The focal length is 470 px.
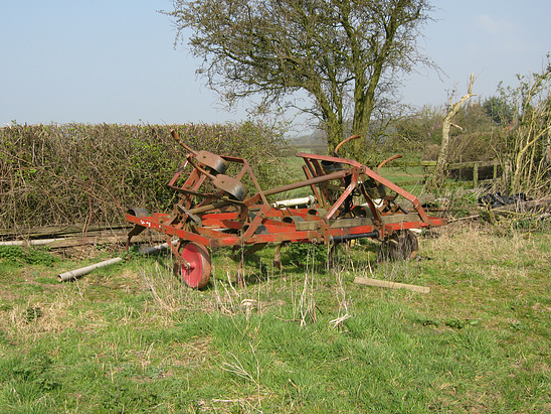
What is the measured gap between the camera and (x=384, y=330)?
4.15m

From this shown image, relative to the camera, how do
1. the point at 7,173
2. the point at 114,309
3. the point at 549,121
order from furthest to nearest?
1. the point at 549,121
2. the point at 7,173
3. the point at 114,309

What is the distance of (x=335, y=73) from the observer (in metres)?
12.4

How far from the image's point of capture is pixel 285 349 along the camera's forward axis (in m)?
3.74

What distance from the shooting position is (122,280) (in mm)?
5996

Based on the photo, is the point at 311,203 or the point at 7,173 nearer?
the point at 7,173

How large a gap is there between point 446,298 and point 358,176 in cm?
173

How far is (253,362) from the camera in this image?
349 cm

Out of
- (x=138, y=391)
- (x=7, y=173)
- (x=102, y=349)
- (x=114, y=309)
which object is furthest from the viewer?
(x=7, y=173)

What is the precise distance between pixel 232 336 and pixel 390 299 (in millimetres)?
1984

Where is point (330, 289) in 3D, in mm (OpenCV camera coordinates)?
(634, 955, 5455)

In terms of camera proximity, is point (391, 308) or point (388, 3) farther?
point (388, 3)

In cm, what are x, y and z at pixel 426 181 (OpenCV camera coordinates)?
(312, -52, 971)

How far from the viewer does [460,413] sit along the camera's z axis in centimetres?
300

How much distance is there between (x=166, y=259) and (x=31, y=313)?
226 centimetres

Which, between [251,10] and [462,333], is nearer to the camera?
[462,333]

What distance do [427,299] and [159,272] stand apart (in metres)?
3.32

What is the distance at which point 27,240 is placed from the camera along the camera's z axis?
23.0 ft

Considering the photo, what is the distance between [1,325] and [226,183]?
2514mm

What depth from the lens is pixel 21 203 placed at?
736cm

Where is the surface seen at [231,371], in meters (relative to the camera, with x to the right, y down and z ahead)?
(-0.31, 1.17, 3.36)

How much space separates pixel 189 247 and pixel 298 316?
1.79m

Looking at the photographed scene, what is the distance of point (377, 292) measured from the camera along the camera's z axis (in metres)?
5.36
